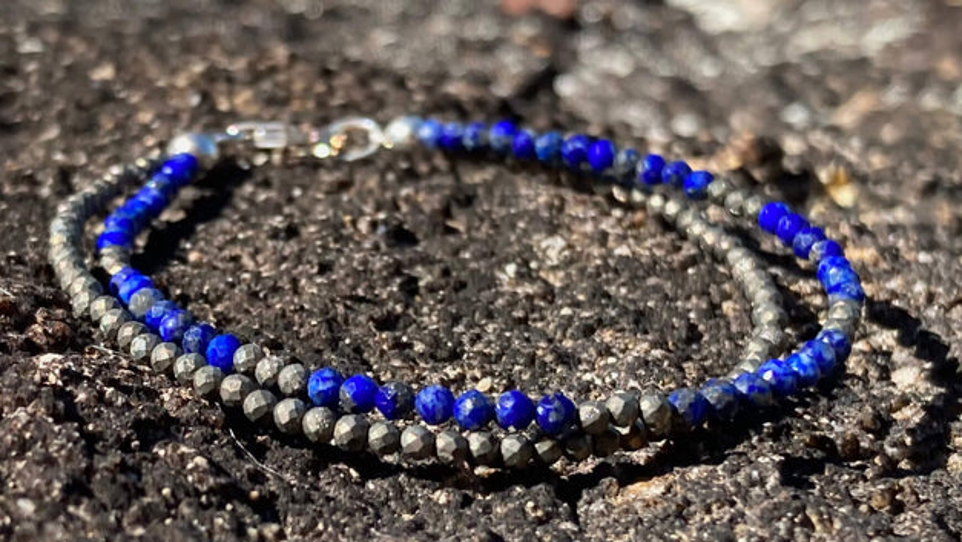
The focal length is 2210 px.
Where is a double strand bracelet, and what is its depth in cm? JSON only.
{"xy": [438, 406], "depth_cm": 17.1}
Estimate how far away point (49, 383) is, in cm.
16.6
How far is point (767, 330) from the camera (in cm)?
18.2
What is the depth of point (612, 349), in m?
0.183
